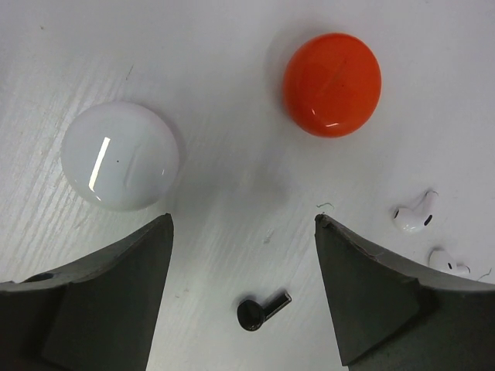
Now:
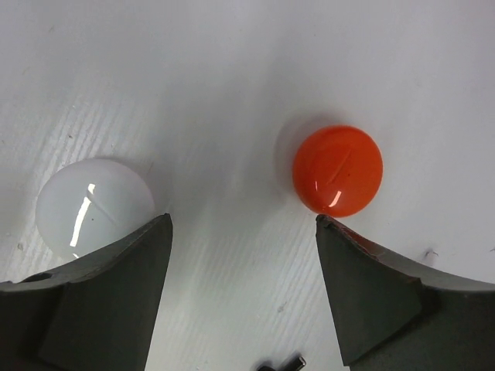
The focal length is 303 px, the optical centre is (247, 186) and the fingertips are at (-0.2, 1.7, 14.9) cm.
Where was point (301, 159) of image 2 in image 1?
[290, 76]
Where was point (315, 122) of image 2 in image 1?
[304, 35]
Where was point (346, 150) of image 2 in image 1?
[338, 59]
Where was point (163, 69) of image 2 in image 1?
out of view
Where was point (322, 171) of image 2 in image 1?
[314, 85]
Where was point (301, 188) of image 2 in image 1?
[292, 108]
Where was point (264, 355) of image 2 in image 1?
[248, 288]
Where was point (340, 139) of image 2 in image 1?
[331, 48]
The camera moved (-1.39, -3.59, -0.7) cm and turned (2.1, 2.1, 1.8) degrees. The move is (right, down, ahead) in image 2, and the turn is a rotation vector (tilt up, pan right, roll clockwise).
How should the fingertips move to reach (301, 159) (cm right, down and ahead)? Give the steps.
In image 1: (290, 76)
Lens distortion: small
With the camera's turn undone = (290, 76) rotated by (-2.1, -2.1, -1.8) degrees = (275, 88)
Parallax in y = 88 - 159 = -71 px
Pixels from centre = 88 - 186 = -98 px
Depth = (focal length × move down - pixels from centre × move ahead) / parallax = (303 × (-3.59) - (-98) × (-0.7)) / (-71) = (-1087.77 - 68.6) / (-71) = -1156.37 / (-71) = 16.3 cm
Right of the camera = (x - centre x) × depth / focal length = (301 - 247) × 16.3 / 303 = 2.9 cm
Down from the camera = (y - centre y) × depth / focal length = (159 - 186) × 16.3 / 303 = -1.5 cm
From the fingertips = (right, down, depth) - fingertips = (2.9, -1.5, 16.3) - (-0.2, 1.7, 14.9) = (3.1, -3.2, 1.4) cm
Between the fingers? no
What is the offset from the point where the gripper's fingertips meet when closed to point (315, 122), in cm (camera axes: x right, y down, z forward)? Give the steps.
In image 1: (304, 35)
Lens distortion: small
With the camera's turn undone = (304, 35) rotated by (-2.1, -2.1, -1.8) degrees = (287, 48)
Parallax in y = 48 - 122 = -74 px
Pixels from centre = 48 - 186 = -138 px
Depth = (focal length × move down - pixels from centre × move ahead) / parallax = (303 × (-3.59) - (-138) × (-0.7)) / (-74) = (-1087.77 - 96.6) / (-74) = -1184.37 / (-74) = 16.0 cm
Right of the camera = (x - centre x) × depth / focal length = (315 - 247) × 16.0 / 303 = 3.6 cm
Down from the camera = (y - centre y) × depth / focal length = (122 - 186) × 16.0 / 303 = -3.4 cm
From the fingertips = (right, down, depth) - fingertips = (3.6, -3.4, 16.0) - (-0.2, 1.7, 14.9) = (3.8, -5.1, 1.1) cm
Between the fingers? no
